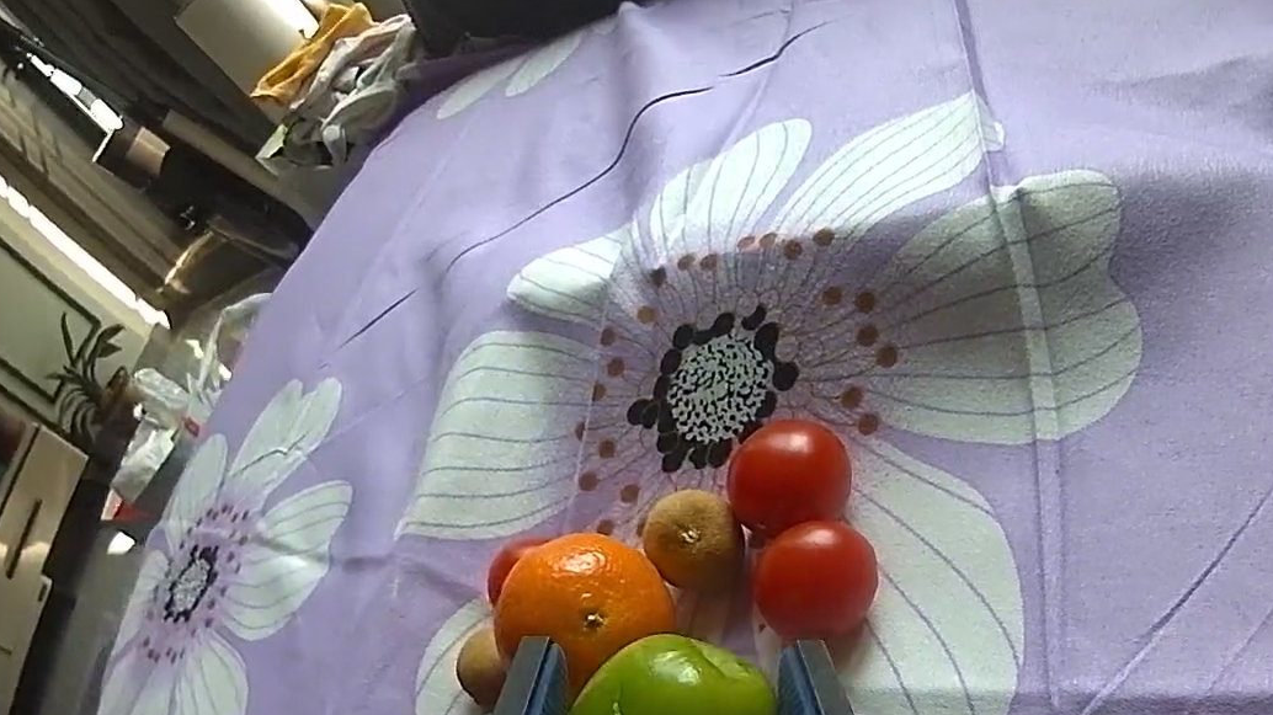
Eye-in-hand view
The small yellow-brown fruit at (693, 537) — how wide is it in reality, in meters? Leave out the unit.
0.025
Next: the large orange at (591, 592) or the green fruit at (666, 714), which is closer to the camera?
green fruit
